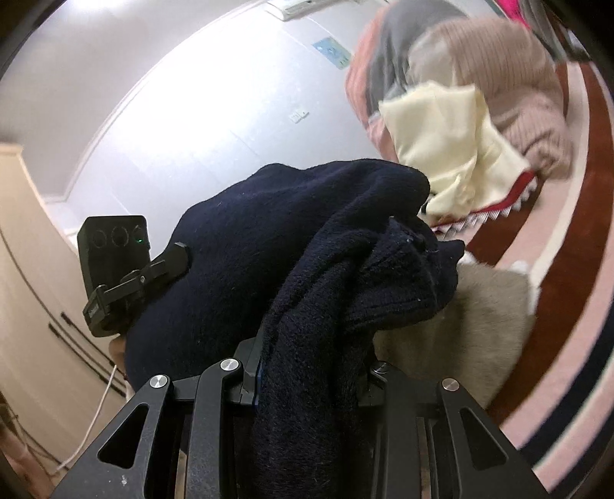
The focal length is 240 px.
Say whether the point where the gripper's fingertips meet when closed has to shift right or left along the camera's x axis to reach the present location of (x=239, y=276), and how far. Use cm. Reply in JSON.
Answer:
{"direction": "left", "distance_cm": 3.2}

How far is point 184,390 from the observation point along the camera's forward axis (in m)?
0.07

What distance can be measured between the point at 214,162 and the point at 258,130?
0.47m

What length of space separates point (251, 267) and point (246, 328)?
0.105 feet

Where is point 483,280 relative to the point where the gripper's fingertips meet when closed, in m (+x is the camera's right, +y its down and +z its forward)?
(0.176, -0.018, 0.051)

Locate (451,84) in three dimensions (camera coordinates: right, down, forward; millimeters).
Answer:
(292, -344, 292)

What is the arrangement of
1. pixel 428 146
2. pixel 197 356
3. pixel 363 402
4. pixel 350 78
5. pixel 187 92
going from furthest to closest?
pixel 187 92, pixel 350 78, pixel 428 146, pixel 197 356, pixel 363 402

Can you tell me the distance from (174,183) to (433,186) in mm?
2032

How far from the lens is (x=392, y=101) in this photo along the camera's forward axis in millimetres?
355

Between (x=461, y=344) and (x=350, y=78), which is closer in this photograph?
(x=461, y=344)

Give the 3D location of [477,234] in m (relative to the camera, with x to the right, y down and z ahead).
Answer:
(0.277, -0.042, 0.294)

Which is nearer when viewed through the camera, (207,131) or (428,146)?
(428,146)

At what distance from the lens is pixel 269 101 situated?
1.75 m

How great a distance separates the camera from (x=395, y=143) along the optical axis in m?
0.40

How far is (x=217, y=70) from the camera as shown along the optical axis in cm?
156.5

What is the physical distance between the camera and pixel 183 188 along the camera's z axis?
5.904 ft

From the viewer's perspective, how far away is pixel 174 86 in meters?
1.52

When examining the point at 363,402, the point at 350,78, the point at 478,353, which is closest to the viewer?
the point at 363,402

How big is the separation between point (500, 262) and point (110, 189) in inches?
102.59

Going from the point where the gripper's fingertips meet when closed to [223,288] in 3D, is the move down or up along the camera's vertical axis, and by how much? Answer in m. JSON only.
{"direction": "up", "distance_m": 0.022}

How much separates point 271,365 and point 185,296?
0.08m

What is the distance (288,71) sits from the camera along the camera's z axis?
1.69 meters

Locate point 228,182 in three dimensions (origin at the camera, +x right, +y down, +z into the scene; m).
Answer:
(-0.620, -0.666, 1.866)

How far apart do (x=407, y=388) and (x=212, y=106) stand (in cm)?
228.8

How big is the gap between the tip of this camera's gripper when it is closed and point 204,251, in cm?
7.3

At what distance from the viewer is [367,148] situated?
6.589 ft

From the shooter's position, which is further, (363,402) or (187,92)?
(187,92)
